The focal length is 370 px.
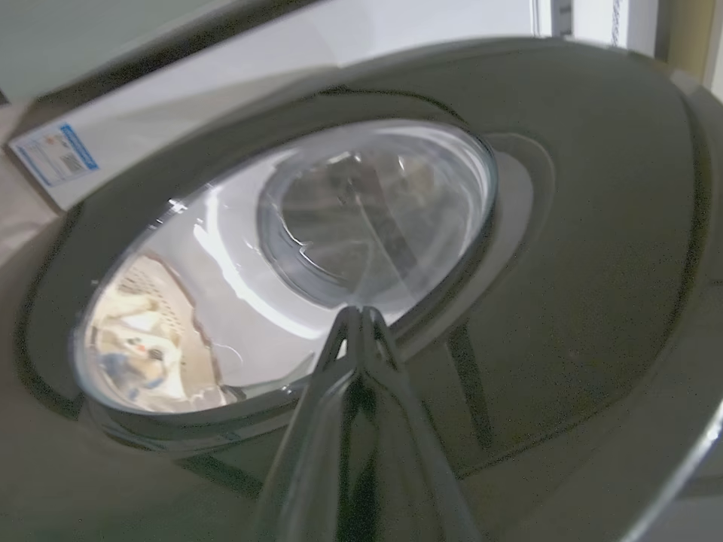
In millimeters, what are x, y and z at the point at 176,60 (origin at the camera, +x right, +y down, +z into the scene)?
(-209, -238, 402)

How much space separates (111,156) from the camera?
1.545ft

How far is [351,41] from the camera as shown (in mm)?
375

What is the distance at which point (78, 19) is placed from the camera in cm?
37.8

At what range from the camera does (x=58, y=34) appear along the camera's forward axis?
0.388 m

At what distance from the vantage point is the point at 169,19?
1.237 feet

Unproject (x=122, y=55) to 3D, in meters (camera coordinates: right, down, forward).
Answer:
(-0.270, -0.244, 0.398)

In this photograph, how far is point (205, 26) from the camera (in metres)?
0.381

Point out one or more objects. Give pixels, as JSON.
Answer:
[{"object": "door", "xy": [595, 264]}]

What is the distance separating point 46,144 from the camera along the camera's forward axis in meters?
0.470

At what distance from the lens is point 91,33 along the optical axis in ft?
1.268

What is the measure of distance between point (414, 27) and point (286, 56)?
0.137 m
